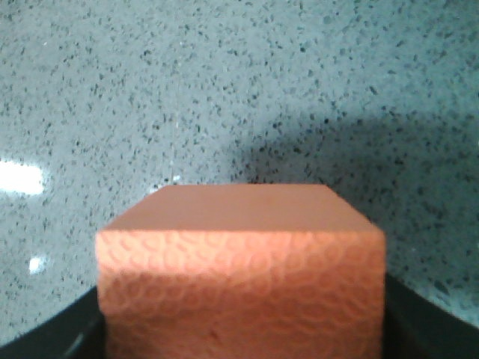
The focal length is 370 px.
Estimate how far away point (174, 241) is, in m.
0.074
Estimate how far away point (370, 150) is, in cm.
15.0
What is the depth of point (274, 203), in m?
0.097
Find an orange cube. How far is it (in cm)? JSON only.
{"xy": [230, 271], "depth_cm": 7.4}
